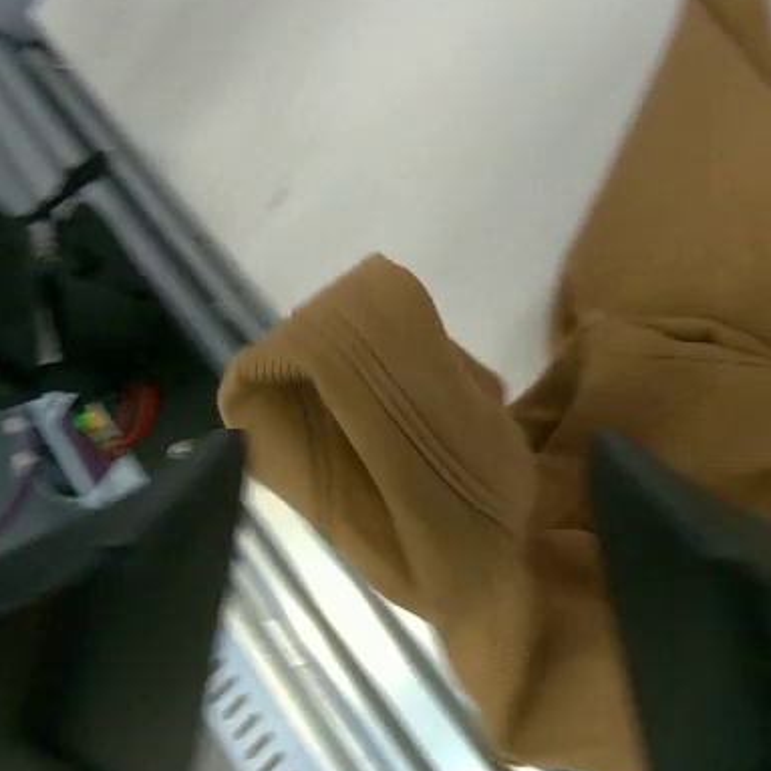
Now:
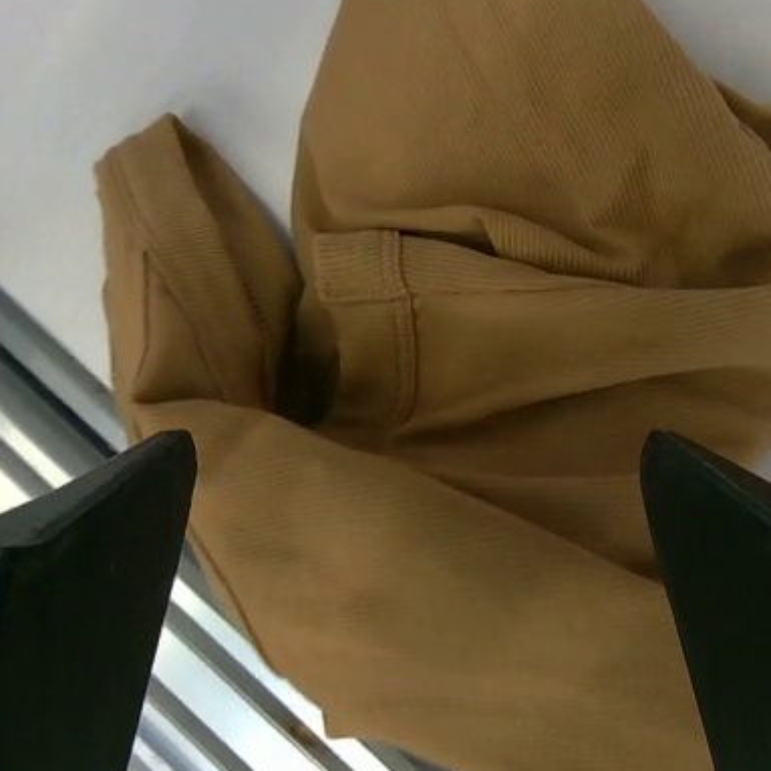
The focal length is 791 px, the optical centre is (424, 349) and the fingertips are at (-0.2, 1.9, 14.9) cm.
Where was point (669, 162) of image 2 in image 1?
out of view
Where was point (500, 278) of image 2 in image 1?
[715, 365]
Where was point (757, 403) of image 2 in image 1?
out of view
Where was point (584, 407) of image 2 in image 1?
out of view
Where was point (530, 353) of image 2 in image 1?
[732, 428]
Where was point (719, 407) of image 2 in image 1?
out of view
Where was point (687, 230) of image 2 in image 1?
out of view
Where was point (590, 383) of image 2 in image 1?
out of view
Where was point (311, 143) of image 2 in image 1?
[571, 268]
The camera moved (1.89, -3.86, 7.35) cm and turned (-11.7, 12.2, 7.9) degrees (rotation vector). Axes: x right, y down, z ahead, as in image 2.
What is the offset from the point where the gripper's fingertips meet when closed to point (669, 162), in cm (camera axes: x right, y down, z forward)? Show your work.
Same point in image 1: out of view, so can't triangulate
Estimated depth ≈ 19.6 cm
Right of the camera = (x - centre x) * depth / focal length = (669 - 424) * 19.6 / 791 = 6.1 cm
Down from the camera = (y - centre y) * depth / focal length = (162 - 349) * 19.6 / 791 = -4.6 cm
From the fingertips = (right, down, depth) - fingertips = (6.1, -4.6, 19.6) - (-0.2, 1.9, 14.9) = (6.3, -6.5, 4.7) cm
Between the fingers? no
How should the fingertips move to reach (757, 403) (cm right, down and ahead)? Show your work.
Same point in image 1: out of view, so can't triangulate
Estimated depth ≈ 19.9 cm
Right of the camera = (x - centre x) * depth / focal length = (757 - 424) * 19.9 / 791 = 8.4 cm
Down from the camera = (y - centre y) * depth / focal length = (403 - 349) * 19.9 / 791 = 1.4 cm
From the fingertips = (right, down, depth) - fingertips = (8.4, 1.4, 19.9) - (-0.2, 1.9, 14.9) = (8.6, -0.5, 5.0) cm
Between the fingers? no
